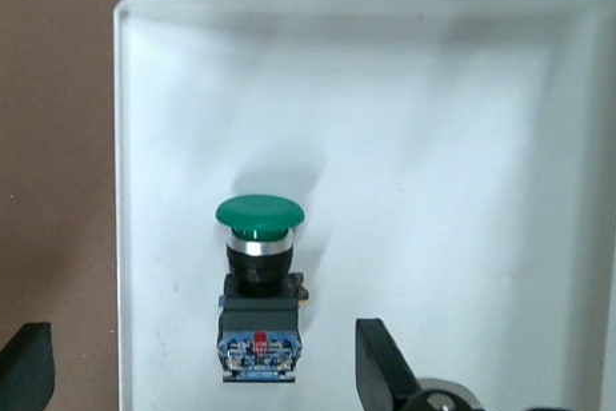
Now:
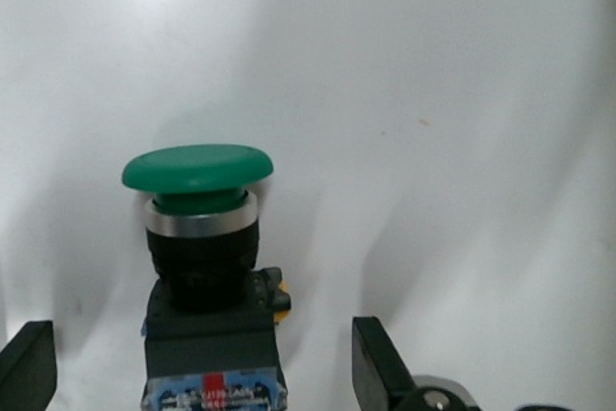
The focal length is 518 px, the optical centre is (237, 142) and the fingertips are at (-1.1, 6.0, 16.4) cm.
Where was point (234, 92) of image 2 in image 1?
[283, 163]
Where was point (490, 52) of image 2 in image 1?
[447, 148]
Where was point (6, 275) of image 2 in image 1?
[134, 263]
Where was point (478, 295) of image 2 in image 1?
[426, 299]
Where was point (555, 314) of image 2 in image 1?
[476, 315]
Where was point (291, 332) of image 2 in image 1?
[307, 312]
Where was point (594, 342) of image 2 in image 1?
[500, 335]
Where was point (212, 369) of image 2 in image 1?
[260, 329]
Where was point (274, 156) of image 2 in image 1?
[305, 208]
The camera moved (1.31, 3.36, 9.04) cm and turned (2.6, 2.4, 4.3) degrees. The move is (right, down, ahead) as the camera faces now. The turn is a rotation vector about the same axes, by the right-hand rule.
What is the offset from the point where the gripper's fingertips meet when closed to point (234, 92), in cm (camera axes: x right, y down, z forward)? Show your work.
Match in image 1: (283, 163)
Lens distortion: small
Without the rotation = (283, 163) rotated by (-2.6, -2.4, -4.3) degrees = (264, 184)
Disparity in y = 184 - 92 = 92 px
Pixels from centre = 184 - 142 = 42 px
Depth = (focal length × move down - pixels from centre × move ahead) / disparity = (518 × 3.36 - 42 × 9.04) / 92 = (1740.48 - 379.68) / 92 = 1360.8 / 92 = 14.8 cm
Right of the camera = (x - centre x) × depth / focal length = (234 - 237) × 14.8 / 518 = -0.1 cm
Down from the camera = (y - centre y) × depth / focal length = (92 - 142) × 14.8 / 518 = -1.4 cm
From the fingertips = (right, down, depth) - fingertips = (-0.1, -1.4, 14.8) - (-1.1, 6.0, 16.4) = (1.0, -7.4, -1.6) cm
Between the fingers? no
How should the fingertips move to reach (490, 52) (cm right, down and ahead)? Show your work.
Match in image 1: (447, 148)
Lens distortion: small
Without the rotation = (447, 148) rotated by (-2.6, -2.4, -4.3) degrees = (423, 157)
Disparity in y = 157 - 52 = 105 px
Pixels from centre = 157 - 142 = 15 px
Depth = (focal length × move down - pixels from centre × move ahead) / disparity = (518 × 3.36 - 15 × 9.04) / 105 = (1740.48 - 135.6) / 105 = 1604.88 / 105 = 15.3 cm
Right of the camera = (x - centre x) × depth / focal length = (490 - 237) × 15.3 / 518 = 7.5 cm
Down from the camera = (y - centre y) × depth / focal length = (52 - 142) × 15.3 / 518 = -2.7 cm
From the fingertips = (right, down, depth) - fingertips = (7.5, -2.7, 15.3) - (-1.1, 6.0, 16.4) = (8.6, -8.7, -1.1) cm
Between the fingers? no
